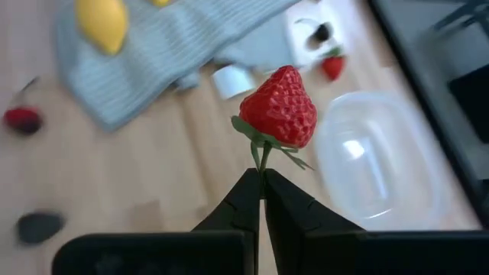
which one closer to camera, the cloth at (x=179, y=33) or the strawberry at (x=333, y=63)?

cloth

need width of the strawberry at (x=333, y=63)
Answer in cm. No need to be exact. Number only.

3

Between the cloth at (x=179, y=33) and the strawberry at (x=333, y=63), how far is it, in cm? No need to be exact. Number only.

21

